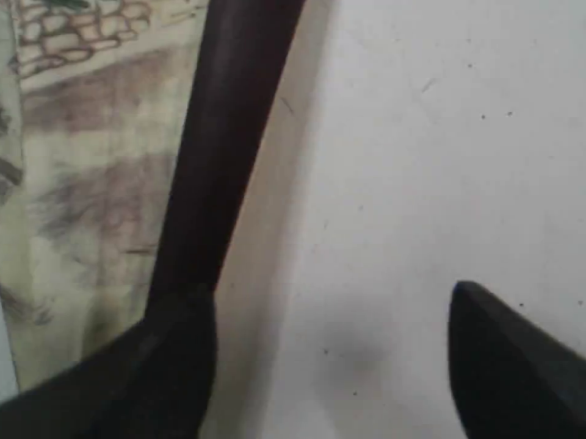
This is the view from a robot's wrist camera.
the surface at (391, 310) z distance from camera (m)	0.14
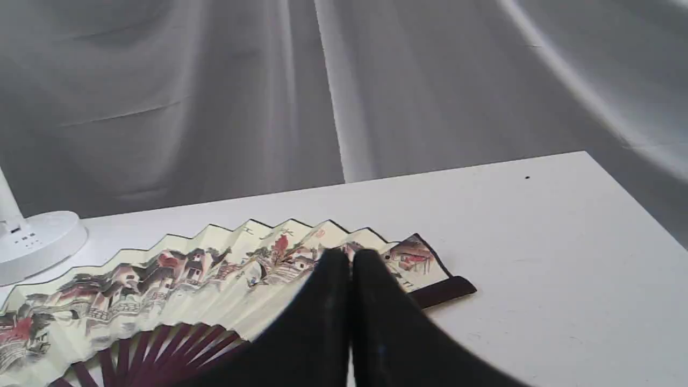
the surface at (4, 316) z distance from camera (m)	0.54
